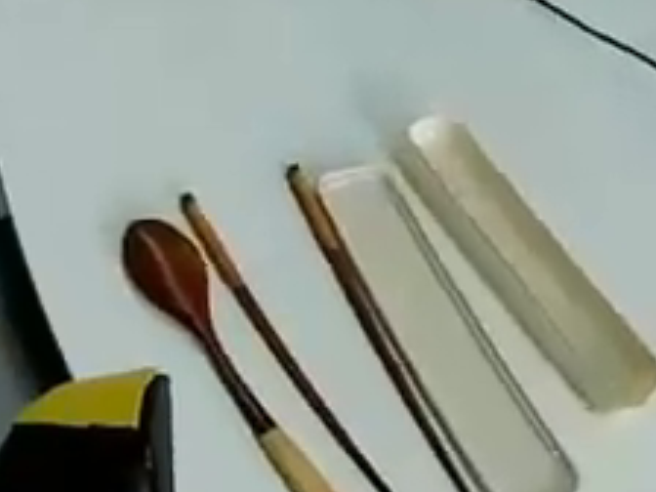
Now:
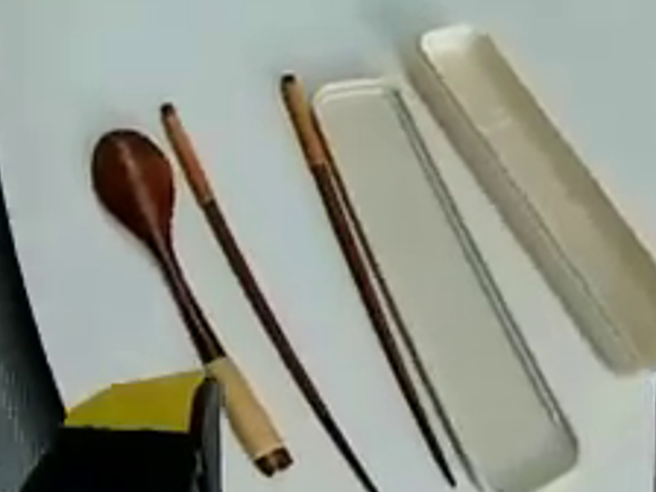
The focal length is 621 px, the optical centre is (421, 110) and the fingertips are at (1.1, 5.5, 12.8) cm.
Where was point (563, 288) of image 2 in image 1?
[549, 346]
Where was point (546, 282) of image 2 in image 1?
[534, 342]
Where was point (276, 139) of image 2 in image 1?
[290, 225]
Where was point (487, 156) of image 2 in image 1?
[474, 234]
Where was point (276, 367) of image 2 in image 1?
[322, 433]
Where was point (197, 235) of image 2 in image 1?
[233, 318]
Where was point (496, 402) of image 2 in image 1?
[507, 445]
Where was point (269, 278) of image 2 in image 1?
[303, 355]
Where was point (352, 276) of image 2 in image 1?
[373, 347]
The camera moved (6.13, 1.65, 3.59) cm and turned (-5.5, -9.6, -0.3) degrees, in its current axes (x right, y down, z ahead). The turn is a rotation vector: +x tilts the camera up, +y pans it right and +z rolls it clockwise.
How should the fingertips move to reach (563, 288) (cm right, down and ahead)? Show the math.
Same point in image 1: (549, 346)
Lens distortion: significant, but it mostly cancels in the depth
With the camera's turn undone = (549, 346) rotated by (5.5, 9.6, 0.3) degrees = (655, 291)
Parallax in x = 655 - 563 = 92 px
Pixels from centre = 655 - 421 = 234 px
Depth = (focal length * move right - pixels from centre * move ahead) / parallax = (621 * 6.13 - 234 * 3.59) / 92 = (3806.73 - 840.06) / 92 = 2966.67 / 92 = 32.2 cm
Right of the camera ~ 7.8 cm
Down from the camera ~ 9.8 cm
From the fingertips = (right, down, depth) - fingertips = (7.8, 9.8, 32.2) - (1.1, 5.5, 12.8) = (6.7, 4.3, 19.4) cm
Is that point where the fingertips would close? no
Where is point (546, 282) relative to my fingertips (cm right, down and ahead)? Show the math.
Same point in image 1: (534, 342)
Lens distortion: significant, but it mostly cancels in the depth
With the camera's turn undone = (534, 342) rotated by (5.5, 9.6, 0.3) degrees = (639, 286)
Parallax in x = 639 - 546 = 93 px
Pixels from centre = 639 - 421 = 218 px
Depth = (focal length * move right - pixels from centre * move ahead) / parallax = (621 * 6.13 - 218 * 3.59) / 93 = (3806.73 - 782.62) / 93 = 3024.11 / 93 = 32.5 cm
Right of the camera ~ 6.8 cm
Down from the camera ~ 9.5 cm
From the fingertips = (right, down, depth) - fingertips = (6.8, 9.5, 32.5) - (1.1, 5.5, 12.8) = (5.7, 4.0, 19.7) cm
Is that point where the fingertips would close? no
